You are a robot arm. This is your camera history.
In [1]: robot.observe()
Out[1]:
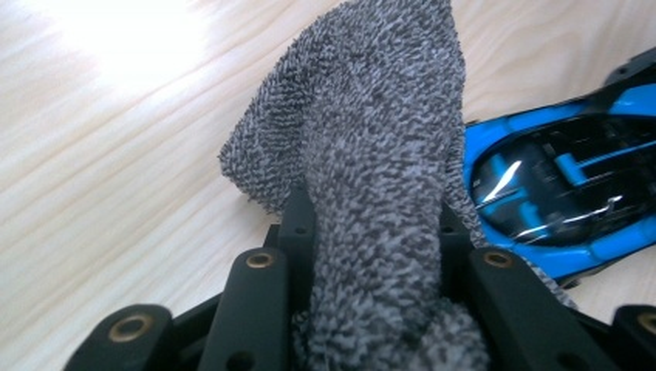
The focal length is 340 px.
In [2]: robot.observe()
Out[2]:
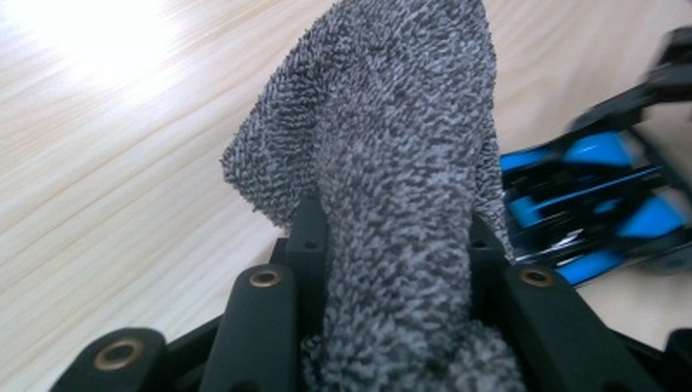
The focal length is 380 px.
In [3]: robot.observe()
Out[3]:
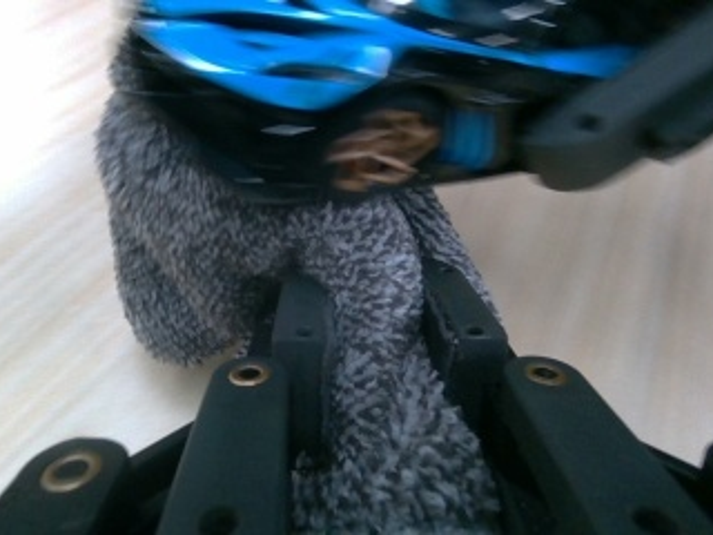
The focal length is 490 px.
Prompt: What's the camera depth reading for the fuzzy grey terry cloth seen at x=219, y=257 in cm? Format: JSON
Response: {"estimate_cm": 9.0}

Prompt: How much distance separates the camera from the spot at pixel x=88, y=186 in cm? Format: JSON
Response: {"estimate_cm": 17.2}

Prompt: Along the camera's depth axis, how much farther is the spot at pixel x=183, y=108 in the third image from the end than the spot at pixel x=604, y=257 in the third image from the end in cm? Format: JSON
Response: {"estimate_cm": 3.8}

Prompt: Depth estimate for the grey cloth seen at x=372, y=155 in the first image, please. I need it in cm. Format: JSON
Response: {"estimate_cm": 7.0}

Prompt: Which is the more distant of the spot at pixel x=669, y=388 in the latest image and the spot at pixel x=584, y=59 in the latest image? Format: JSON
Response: {"estimate": "spot at pixel x=669, y=388 in the latest image"}

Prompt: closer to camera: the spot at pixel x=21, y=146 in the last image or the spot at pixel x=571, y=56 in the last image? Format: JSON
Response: {"estimate": "spot at pixel x=571, y=56 in the last image"}

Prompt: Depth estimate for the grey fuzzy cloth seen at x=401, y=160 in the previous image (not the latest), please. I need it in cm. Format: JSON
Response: {"estimate_cm": 7.0}

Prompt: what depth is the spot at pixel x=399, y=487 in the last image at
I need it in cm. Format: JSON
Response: {"estimate_cm": 6.5}

